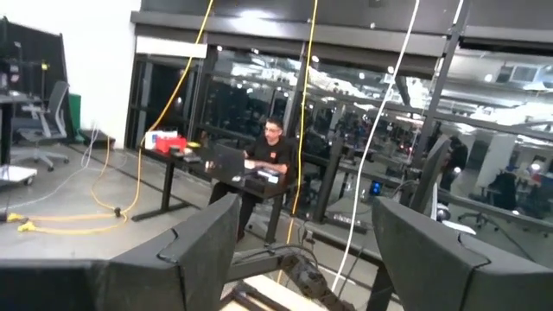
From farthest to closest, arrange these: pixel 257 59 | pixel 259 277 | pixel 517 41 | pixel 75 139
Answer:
pixel 75 139 > pixel 257 59 > pixel 517 41 > pixel 259 277

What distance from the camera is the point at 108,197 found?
10.294 ft

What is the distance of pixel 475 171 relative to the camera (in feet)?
10.068

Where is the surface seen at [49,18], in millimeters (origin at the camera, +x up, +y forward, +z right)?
(2093, 4146, -3437)

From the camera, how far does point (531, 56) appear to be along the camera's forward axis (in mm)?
2777

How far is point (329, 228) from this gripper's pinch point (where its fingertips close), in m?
1.200

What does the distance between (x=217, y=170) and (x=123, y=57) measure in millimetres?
3631

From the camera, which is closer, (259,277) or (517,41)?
(259,277)

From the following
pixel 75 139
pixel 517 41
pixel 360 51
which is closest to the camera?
pixel 517 41

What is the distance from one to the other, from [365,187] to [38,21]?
526.6 cm

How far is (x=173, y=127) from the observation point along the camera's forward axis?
4.574 meters

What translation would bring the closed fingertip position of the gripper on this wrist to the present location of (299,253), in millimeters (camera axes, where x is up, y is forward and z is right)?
(-171, 448, 30)

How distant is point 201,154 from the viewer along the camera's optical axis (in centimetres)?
271.9

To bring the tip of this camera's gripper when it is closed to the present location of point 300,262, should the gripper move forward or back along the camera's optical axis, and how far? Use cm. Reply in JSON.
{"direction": "forward", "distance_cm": 44.3}

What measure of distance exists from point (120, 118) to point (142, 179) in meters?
1.719

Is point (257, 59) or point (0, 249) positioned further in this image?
point (257, 59)

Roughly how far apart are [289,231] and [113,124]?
3795 millimetres

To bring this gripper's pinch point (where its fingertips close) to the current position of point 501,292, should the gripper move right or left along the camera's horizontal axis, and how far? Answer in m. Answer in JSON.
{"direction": "right", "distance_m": 0.031}

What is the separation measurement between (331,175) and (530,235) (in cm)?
299.1

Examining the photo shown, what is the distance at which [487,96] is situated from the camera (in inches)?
116.57

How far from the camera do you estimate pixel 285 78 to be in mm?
3774

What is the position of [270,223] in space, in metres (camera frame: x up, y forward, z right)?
(-0.584, 2.517, -0.075)

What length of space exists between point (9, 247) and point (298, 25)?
3512mm

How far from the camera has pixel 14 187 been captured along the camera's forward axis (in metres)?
2.876

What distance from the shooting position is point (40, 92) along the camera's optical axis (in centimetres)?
290.6

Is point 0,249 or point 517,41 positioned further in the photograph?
point 517,41

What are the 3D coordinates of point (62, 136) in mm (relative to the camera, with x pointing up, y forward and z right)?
(271, 3503, -2742)
